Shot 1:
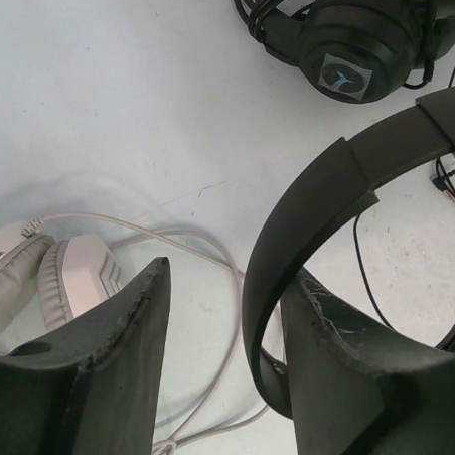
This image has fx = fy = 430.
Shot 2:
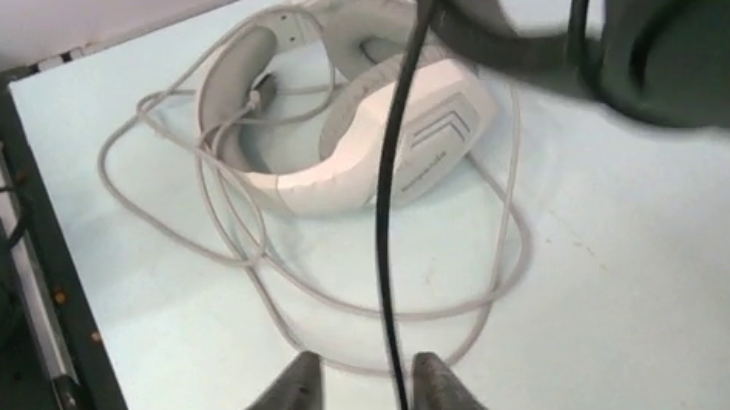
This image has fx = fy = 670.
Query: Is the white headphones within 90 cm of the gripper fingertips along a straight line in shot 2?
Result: yep
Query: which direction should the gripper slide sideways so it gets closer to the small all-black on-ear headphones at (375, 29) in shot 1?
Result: right
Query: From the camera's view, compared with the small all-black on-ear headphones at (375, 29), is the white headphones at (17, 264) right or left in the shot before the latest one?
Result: left
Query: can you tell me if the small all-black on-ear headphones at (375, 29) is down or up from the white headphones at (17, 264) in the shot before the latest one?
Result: up
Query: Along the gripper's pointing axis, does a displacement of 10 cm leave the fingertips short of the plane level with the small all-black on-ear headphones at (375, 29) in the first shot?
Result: yep
